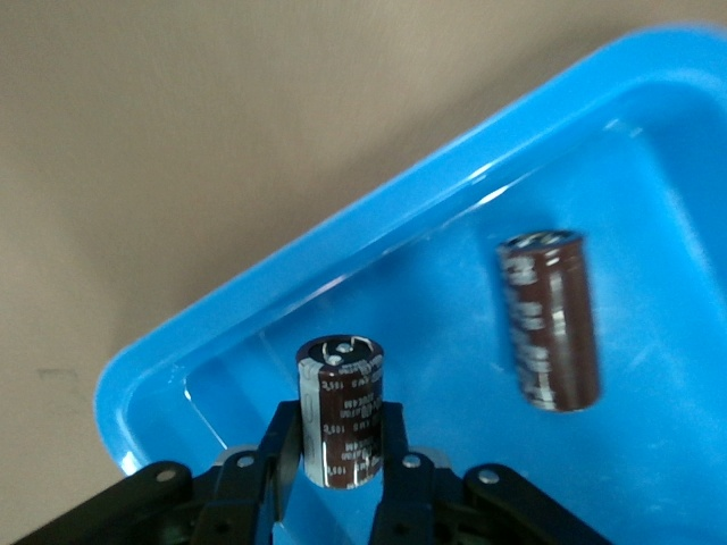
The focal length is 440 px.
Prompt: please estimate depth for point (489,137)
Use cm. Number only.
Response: 13.0

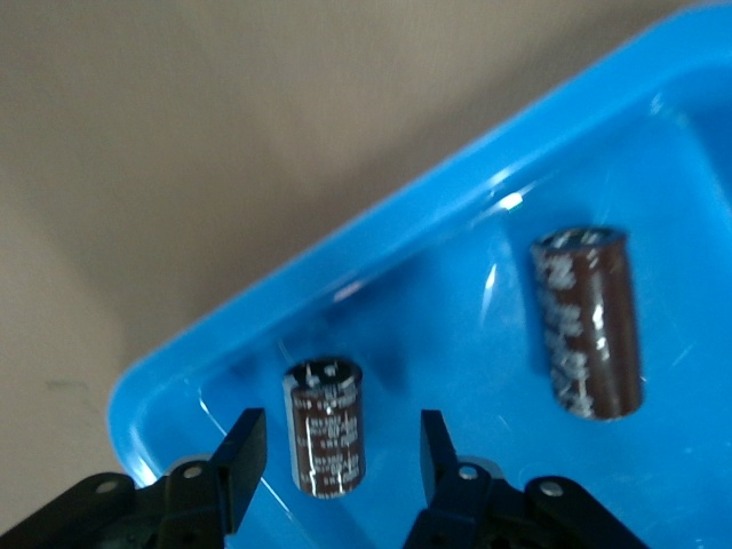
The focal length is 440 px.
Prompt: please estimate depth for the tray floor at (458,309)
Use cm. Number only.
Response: 17.2

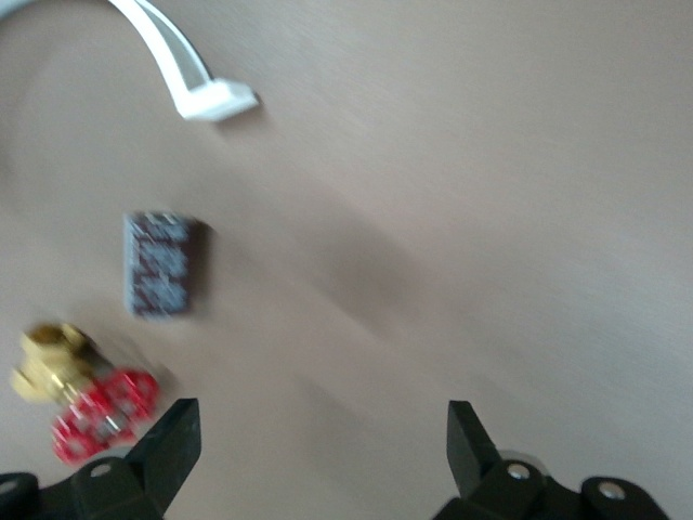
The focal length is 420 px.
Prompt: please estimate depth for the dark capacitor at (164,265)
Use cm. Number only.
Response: 19.3

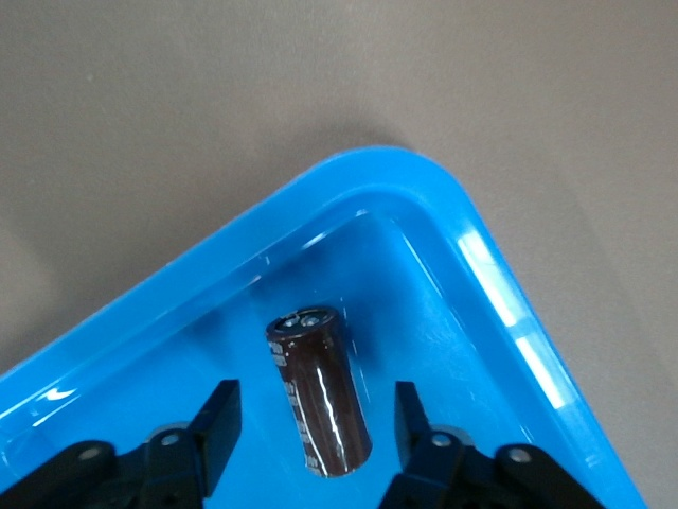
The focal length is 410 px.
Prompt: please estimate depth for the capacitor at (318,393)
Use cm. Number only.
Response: 15.2

